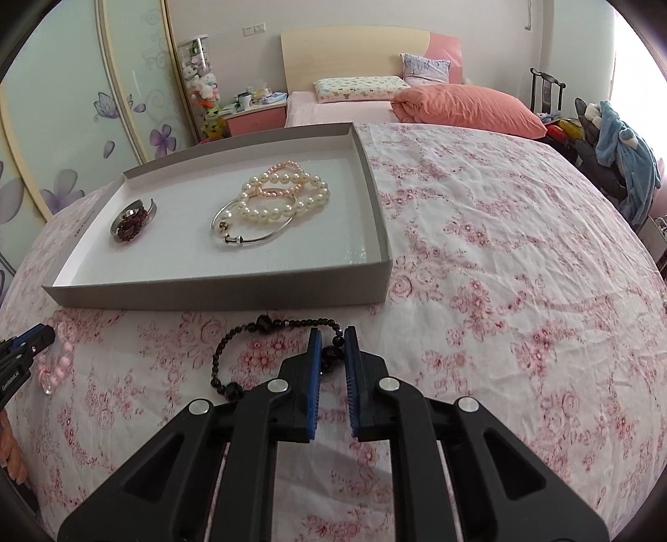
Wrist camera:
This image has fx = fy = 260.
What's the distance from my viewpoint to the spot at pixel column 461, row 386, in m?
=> Approx. 0.106 m.
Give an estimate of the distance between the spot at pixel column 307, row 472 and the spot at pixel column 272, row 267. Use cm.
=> Approx. 12.2 cm.
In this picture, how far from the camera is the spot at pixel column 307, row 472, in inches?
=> Approx. 3.4 in.
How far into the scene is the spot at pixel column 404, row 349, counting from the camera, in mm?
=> Approx. 123 mm.
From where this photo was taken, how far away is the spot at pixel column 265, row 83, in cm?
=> Approx. 160.1 cm.
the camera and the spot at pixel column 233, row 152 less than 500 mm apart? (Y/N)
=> Y.
